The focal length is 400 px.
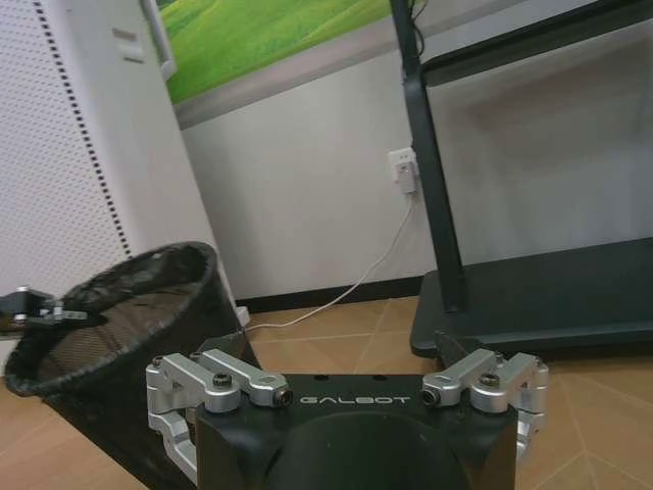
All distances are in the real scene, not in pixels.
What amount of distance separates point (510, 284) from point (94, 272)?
0.95m

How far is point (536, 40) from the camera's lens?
0.72 meters

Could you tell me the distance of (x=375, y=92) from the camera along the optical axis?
1084 millimetres

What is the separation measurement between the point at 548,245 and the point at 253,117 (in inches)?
36.15

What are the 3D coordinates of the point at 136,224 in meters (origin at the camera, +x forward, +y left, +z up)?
(0.868, 0.405, 0.054)

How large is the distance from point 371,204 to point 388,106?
0.905 ft

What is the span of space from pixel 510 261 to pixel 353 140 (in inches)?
21.20

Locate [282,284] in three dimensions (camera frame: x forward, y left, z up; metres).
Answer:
(1.371, 0.135, -0.122)

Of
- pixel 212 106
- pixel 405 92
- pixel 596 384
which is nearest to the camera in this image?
pixel 596 384

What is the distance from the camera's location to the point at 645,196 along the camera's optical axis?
93.5 cm

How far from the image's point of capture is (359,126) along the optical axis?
3.686ft

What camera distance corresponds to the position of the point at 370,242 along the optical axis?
1.21 m

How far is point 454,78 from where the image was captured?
0.92 m

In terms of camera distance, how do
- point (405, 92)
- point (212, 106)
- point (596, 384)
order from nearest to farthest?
1. point (596, 384)
2. point (405, 92)
3. point (212, 106)

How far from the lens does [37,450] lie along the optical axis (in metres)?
0.90

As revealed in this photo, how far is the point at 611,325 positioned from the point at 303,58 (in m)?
0.97

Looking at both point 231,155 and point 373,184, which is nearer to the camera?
point 373,184

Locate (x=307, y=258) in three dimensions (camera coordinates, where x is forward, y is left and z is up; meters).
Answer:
(1.308, 0.045, -0.032)

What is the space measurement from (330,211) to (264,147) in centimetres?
28.8

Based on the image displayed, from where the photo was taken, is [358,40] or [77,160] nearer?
[77,160]

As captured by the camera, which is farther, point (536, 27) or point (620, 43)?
point (620, 43)

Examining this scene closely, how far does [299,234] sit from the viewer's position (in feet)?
4.24

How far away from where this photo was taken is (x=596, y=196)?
970 mm
